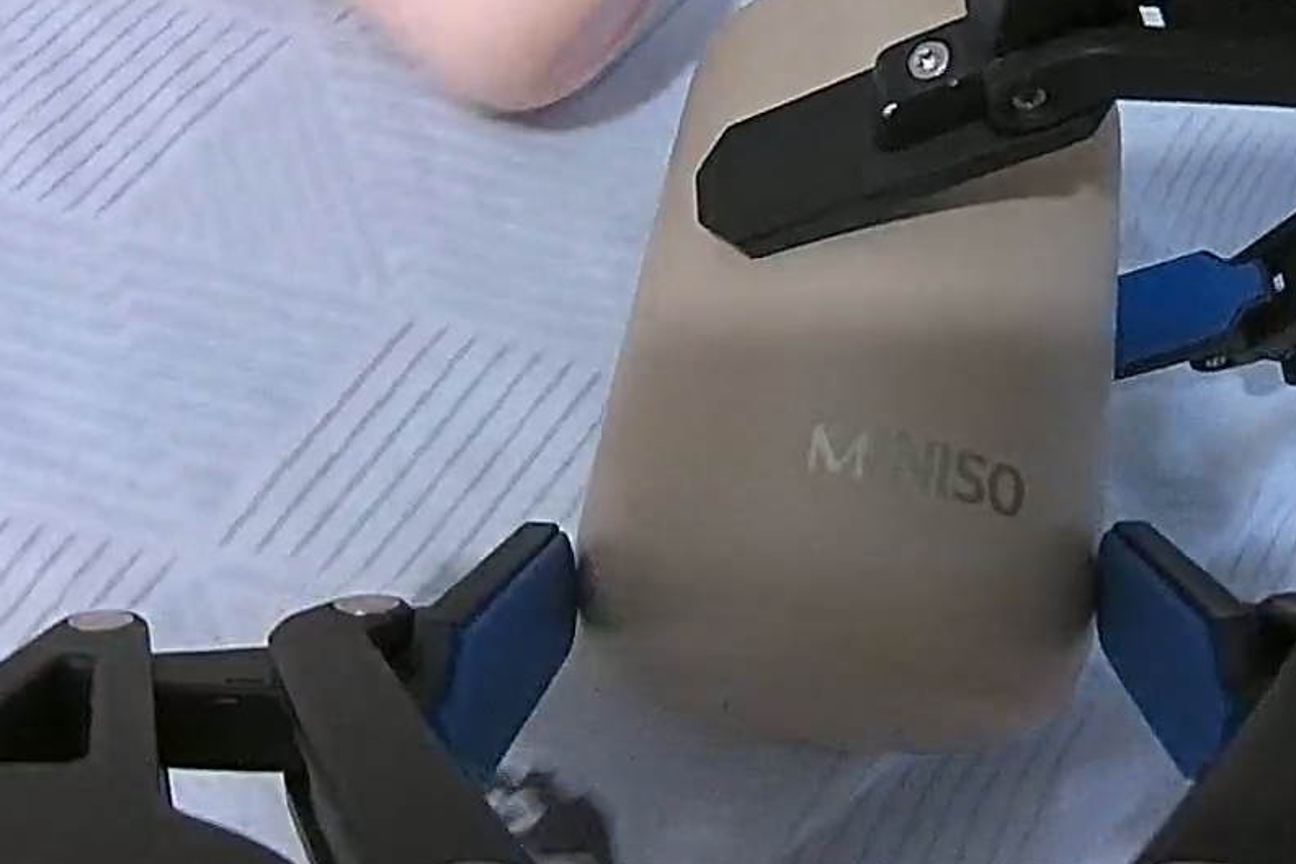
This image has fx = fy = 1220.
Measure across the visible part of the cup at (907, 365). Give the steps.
Actual size ≈ 6.4 cm
Endpoints: (624, 338), (1112, 386)
Apparent size = √((1112 − 624)² + (386 − 338)²) = 490 px
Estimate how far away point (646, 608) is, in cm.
13.8
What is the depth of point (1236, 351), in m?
0.23
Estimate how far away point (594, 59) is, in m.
0.23
